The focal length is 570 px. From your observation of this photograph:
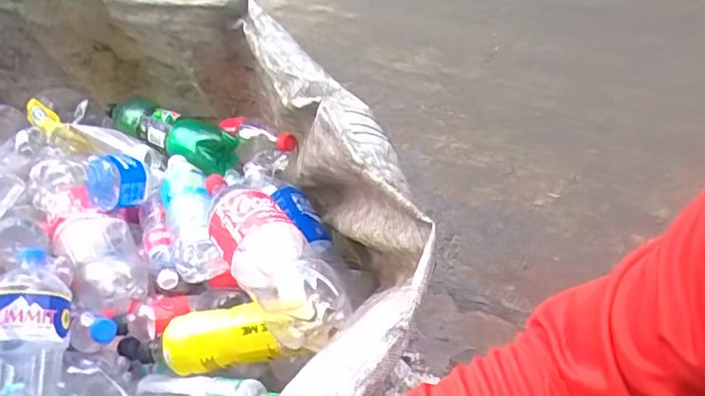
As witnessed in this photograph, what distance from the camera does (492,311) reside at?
141.2cm

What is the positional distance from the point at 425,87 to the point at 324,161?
5.350 ft

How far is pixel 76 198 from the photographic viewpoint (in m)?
0.842

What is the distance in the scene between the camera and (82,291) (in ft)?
2.626

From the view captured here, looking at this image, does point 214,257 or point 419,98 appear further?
point 419,98

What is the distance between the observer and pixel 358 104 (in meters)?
0.771

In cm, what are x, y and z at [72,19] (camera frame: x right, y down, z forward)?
(-46.0, -29.2, 94.1)

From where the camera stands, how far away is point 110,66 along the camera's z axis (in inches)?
41.39

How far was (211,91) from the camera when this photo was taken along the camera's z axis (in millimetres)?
1047

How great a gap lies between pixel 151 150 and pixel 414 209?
568mm

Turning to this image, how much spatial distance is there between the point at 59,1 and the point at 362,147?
0.577 meters

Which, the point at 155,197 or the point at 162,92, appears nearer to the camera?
the point at 155,197

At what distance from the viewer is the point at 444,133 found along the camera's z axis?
81.10 inches

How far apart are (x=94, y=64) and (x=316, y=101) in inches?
20.38

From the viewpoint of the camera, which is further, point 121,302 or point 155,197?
point 155,197

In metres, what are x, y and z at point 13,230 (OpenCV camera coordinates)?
(-0.470, 0.045, 0.793)

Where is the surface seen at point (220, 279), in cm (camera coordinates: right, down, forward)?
(-19.7, 12.1, 85.6)

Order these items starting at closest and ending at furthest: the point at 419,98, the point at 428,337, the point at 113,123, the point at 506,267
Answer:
the point at 113,123 < the point at 428,337 < the point at 506,267 < the point at 419,98

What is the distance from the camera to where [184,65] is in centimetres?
101.0

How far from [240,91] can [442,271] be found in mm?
755

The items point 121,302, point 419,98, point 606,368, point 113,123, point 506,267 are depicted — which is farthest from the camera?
point 419,98

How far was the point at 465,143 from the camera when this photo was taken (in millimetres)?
2012

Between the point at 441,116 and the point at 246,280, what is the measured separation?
157.9 centimetres
